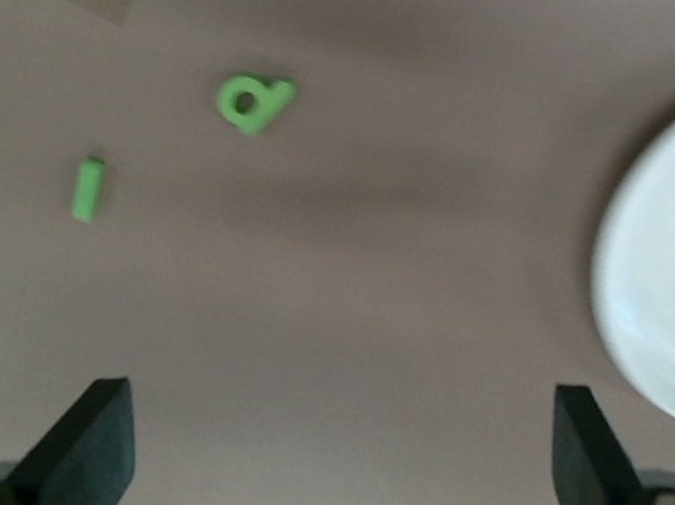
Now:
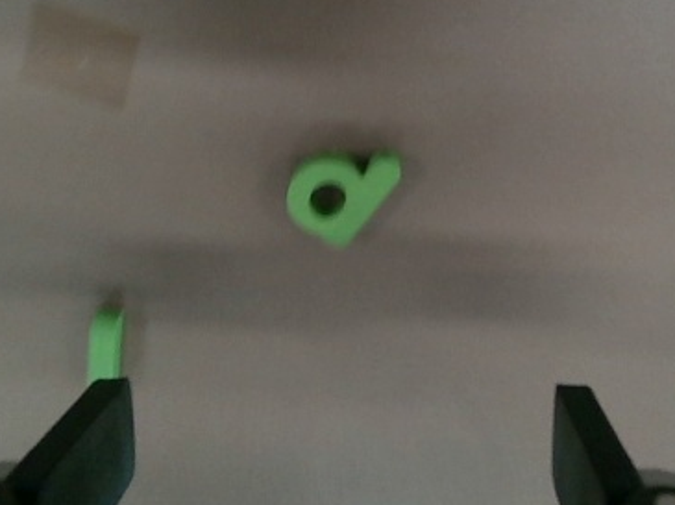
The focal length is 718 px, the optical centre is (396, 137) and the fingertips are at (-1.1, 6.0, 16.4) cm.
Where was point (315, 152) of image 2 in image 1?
[240, 71]
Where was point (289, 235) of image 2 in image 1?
[218, 122]
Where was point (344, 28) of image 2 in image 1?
out of view
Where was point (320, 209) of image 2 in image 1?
[239, 108]
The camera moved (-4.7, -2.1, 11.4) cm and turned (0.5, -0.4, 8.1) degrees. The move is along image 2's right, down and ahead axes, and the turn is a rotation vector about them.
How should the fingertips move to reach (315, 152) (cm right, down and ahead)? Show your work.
Same point in image 1: (240, 71)
Lens distortion: small
Corrected for the turn = (240, 71) rotated by (-0.5, 0.4, -8.1) degrees = (238, 100)
Parallax in x = 238 - 315 = -77 px
Pixels from centre = 238 - 396 = -158 px
Depth = (focal length * move right - pixels from centre * move ahead) / parallax = (718 * (-4.7) - (-158) * 11.4) / (-77) = (-3374.6 - (-1801.2)) / (-77) = -1573.4 / (-77) = 20.4 cm
Right of the camera = (x - centre x) * depth / focal length = (315 - 396) * 20.4 / 718 = -2.3 cm
Down from the camera = (y - centre y) * depth / focal length = (152 - 137) * 20.4 / 718 = 0.4 cm
From the fingertips = (right, down, depth) - fingertips = (-2.3, 0.4, 20.4) - (-1.1, 6.0, 16.4) = (-1.2, -5.6, 4.0) cm
Is that point where the fingertips would close? no
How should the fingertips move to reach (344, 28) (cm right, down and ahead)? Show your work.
Same point in image 1: out of view, so can't triangulate
Estimated depth ≈ 19.7 cm
Right of the camera = (x - centre x) * depth / focal length = (344 - 396) * 19.7 / 718 = -1.4 cm
Down from the camera = (y - centre y) * depth / focal length = (28 - 137) * 19.7 / 718 = -3.0 cm
From the fingertips = (right, down, depth) - fingertips = (-1.4, -3.0, 19.7) - (-1.1, 6.0, 16.4) = (-0.3, -9.0, 3.3) cm
Is that point where the fingertips would close? no
